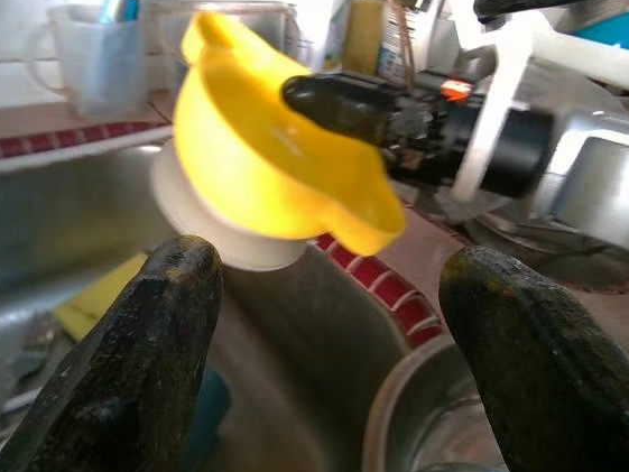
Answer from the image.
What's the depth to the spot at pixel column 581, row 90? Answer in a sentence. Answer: From where the picture was taken, the spot at pixel column 581, row 90 is about 530 millimeters away.
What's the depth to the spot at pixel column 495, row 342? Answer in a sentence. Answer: From where the picture was taken, the spot at pixel column 495, row 342 is about 82 millimeters away.
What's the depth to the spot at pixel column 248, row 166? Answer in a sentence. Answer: From where the picture was taken, the spot at pixel column 248, row 166 is about 182 millimeters away.
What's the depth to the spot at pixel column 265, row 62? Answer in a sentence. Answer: From where the picture was taken, the spot at pixel column 265, row 62 is about 249 millimeters away.
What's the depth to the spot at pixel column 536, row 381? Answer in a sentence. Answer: From where the picture was taken, the spot at pixel column 536, row 381 is about 70 millimeters away.
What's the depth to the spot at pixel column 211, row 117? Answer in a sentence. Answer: From where the picture was taken, the spot at pixel column 211, row 117 is about 185 millimeters away.
